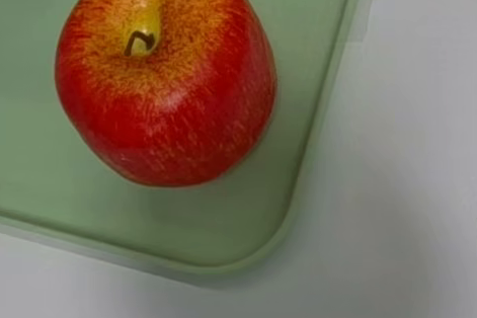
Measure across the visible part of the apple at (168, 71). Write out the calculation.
Actual span ≈ 7.1 cm
Opposite edges: (76, 127), (258, 18)
Span in the image = sqrt((258 - 76)^2 + (127 - 18)^2) = 212 px
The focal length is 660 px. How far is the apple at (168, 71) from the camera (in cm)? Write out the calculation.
Depth = focal length * actual span / span in the image = 660 * 7.1 / 212 = 22.1 cm
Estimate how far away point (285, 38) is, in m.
0.274
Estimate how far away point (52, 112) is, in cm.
30.6
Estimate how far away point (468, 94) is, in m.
0.246
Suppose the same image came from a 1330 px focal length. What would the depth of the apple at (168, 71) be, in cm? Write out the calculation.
Depth = focal length * actual span / span in the image = 1330 * 7.1 / 212 = 44.5 cm
